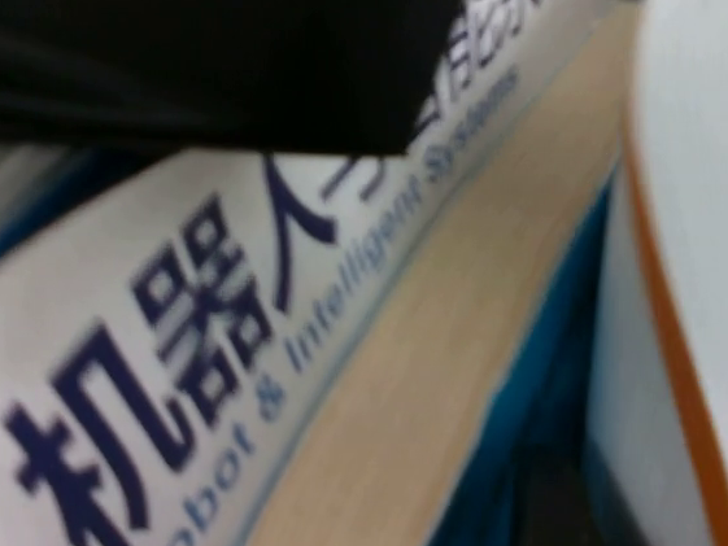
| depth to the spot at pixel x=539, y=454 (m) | 0.11 |
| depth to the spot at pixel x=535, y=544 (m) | 0.08 |
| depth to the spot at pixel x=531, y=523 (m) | 0.09 |
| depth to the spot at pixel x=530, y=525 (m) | 0.09 |
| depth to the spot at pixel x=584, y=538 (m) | 0.09 |
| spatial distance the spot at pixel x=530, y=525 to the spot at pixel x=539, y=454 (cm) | 2 |
